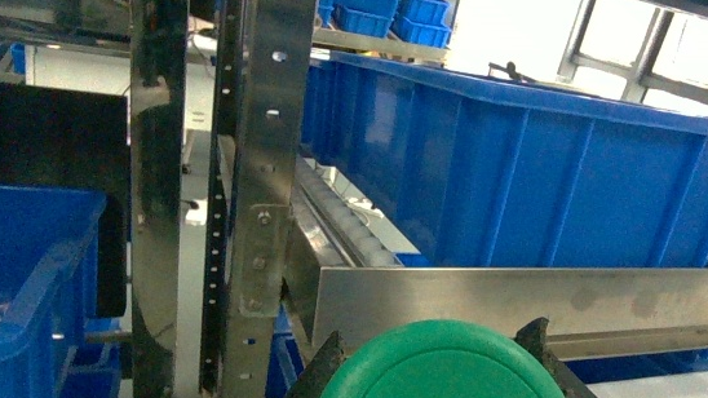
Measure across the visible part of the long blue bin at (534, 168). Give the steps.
Real size ≈ 15.1 cm
Endpoints: (517, 266), (548, 89)
Size in pixels = √((548 − 517)² + (266 − 89)²) = 180 px
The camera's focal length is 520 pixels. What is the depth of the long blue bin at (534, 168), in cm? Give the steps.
Distance = focal length × real size ÷ size in pixels = 520 × 15.1 ÷ 180 = 43.6 cm
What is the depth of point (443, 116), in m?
0.422
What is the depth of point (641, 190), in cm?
45.9
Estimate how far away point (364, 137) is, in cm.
66.9
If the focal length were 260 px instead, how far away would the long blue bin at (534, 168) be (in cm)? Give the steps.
Distance = focal length × real size ÷ size in pixels = 260 × 15.1 ÷ 180 = 21.8 cm
